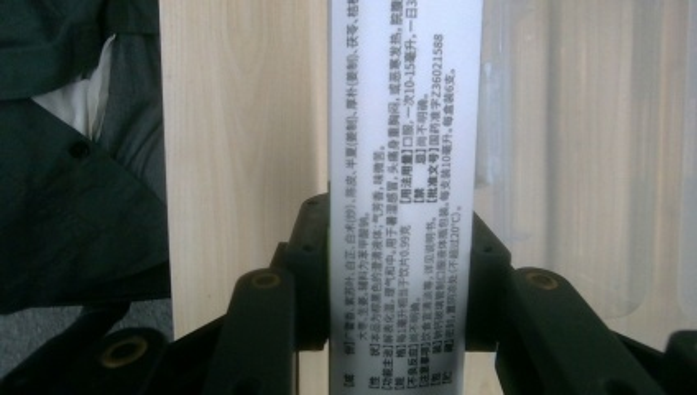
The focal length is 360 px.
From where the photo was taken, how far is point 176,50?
26.2cm

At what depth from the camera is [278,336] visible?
0.188ft

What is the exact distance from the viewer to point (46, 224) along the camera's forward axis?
32.6 centimetres

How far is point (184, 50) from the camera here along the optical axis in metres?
0.263

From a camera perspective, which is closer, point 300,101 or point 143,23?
point 300,101

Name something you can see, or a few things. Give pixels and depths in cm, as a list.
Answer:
- bin (592, 165): 29.5 cm
- dark sleeve (74, 204): 33.4 cm
- box (403, 165): 7.0 cm

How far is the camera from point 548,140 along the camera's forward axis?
29.1 cm

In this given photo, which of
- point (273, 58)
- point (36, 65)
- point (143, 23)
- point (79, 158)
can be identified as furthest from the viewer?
point (143, 23)

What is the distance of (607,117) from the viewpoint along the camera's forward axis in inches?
11.53

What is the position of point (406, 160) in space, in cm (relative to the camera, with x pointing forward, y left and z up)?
(7.0, -1.1, 0.7)

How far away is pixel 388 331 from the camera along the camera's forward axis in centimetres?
7.4

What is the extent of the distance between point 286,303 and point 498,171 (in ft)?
0.867

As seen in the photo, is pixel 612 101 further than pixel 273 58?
Yes

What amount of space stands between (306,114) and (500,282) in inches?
8.76

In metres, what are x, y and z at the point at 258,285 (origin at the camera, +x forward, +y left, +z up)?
(0.071, 0.018, -0.018)

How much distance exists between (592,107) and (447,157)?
0.293 meters

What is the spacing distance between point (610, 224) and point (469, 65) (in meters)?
0.310

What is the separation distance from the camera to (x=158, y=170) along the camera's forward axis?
0.370m
